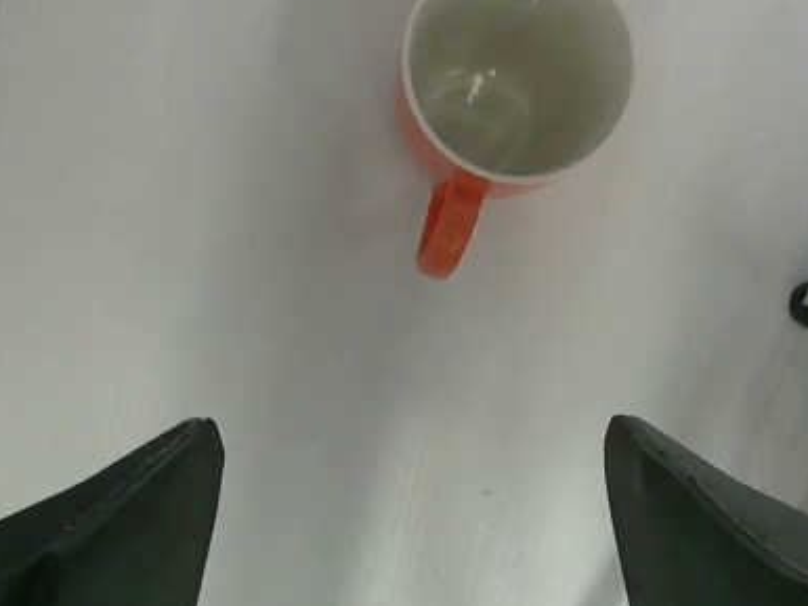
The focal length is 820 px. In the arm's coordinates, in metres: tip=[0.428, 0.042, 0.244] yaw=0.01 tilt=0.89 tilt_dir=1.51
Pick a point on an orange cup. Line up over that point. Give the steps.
Orange cup: at (517, 45)
Where the gripper would land: (374, 384)
Offset right in the image: about 0.057 m
Offset up in the image: about 0.140 m
Image right, in the arm's axes = (cos(yaw), sin(yaw)) = (cos(0.01), sin(0.01)) = (1.000, 0.010)
Image up, in the arm's axes = (-sin(yaw), cos(yaw)) = (-0.010, 1.000)
Move = offset right * image right + offset up * image up = 0.057 * (1.000, 0.010) + 0.140 * (-0.010, 1.000) = (0.056, 0.141) m
New position = tip + move = (0.428, 0.042) + (0.056, 0.141) = (0.484, 0.183) m
Distance to move = sqrt(0.056^2 + 0.141^2) = 0.152 m
Lined up already (within 0.02 m)? 0.152 >= 0.02, so no
